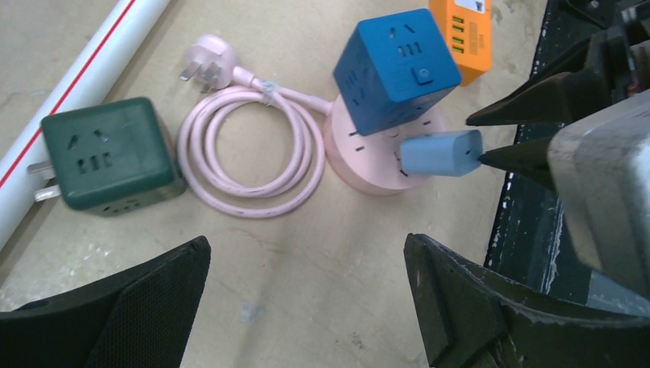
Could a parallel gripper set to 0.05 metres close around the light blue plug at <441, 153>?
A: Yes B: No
A
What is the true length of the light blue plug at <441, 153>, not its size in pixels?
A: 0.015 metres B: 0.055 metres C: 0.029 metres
B
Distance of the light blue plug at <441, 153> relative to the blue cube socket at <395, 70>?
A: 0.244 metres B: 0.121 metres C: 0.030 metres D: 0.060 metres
D
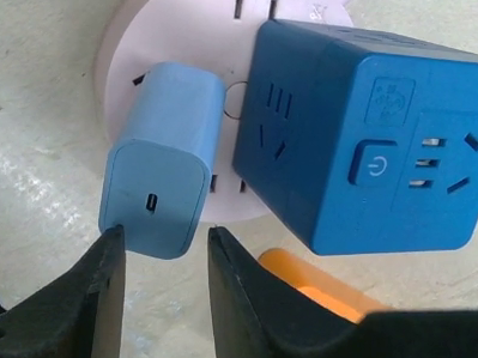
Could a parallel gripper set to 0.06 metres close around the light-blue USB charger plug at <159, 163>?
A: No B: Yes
B
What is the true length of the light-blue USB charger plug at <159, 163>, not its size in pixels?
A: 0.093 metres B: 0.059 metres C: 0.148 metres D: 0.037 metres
B
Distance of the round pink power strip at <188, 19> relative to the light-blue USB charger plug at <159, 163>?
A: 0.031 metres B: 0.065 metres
B
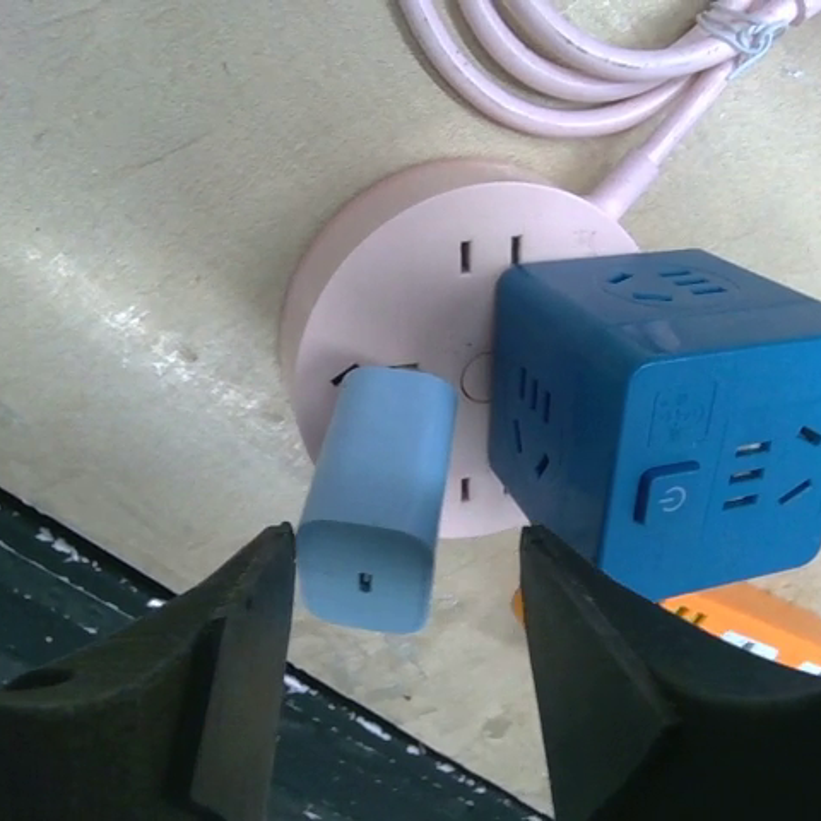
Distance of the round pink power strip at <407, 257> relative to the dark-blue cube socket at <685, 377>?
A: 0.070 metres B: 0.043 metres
A
